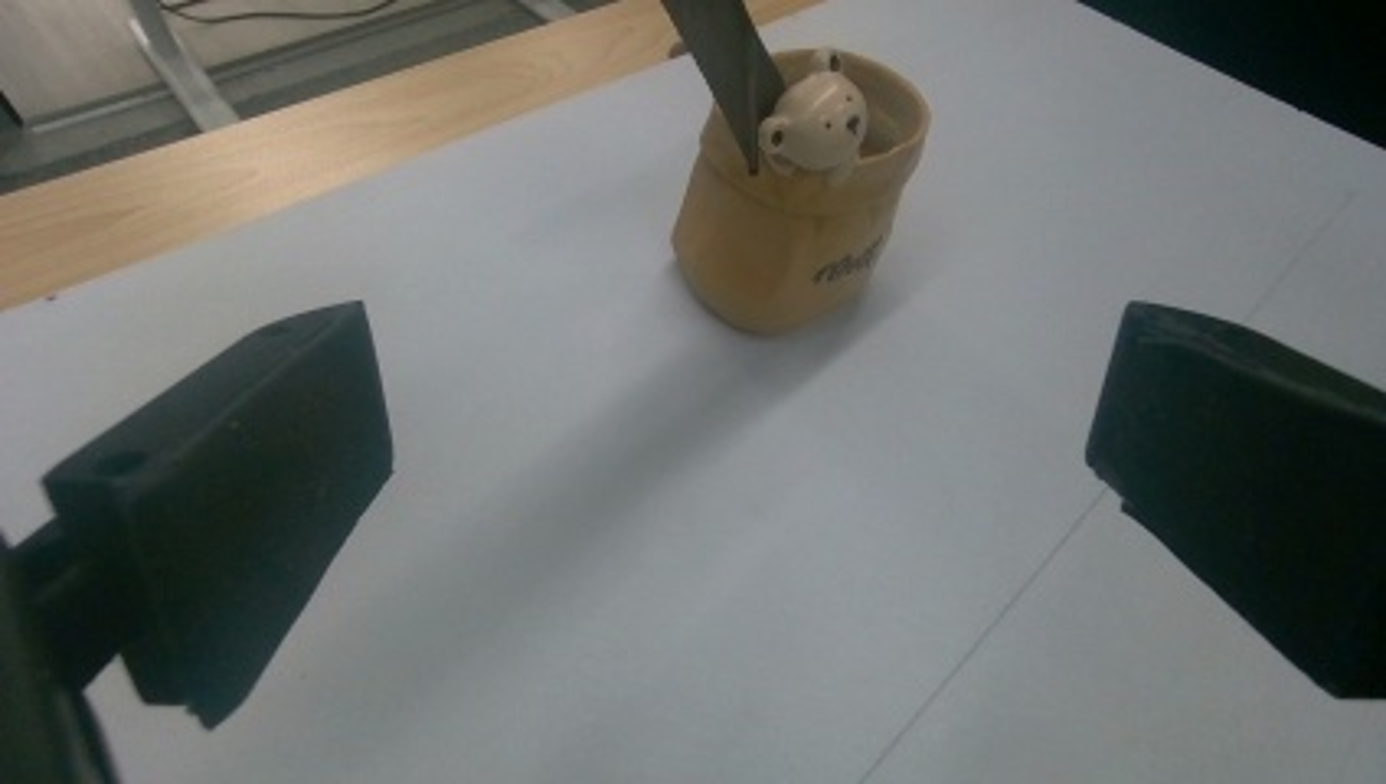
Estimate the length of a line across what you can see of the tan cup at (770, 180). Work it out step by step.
Actual span ~ 7.3 cm
Endpoints: (701, 153), (890, 228)
Span in pixels = sqrt((890 - 701)**2 + (228 - 153)**2) = 203 px
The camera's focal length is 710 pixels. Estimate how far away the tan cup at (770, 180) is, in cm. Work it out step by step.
Depth = focal length * actual span / span in pixels = 710 * 7.3 / 203 = 25.5 cm
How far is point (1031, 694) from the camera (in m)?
0.21
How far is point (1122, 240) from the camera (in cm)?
33.8
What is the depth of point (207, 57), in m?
1.37
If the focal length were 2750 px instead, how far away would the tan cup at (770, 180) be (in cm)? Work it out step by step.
Depth = focal length * actual span / span in pixels = 2750 * 7.3 / 203 = 98.9 cm
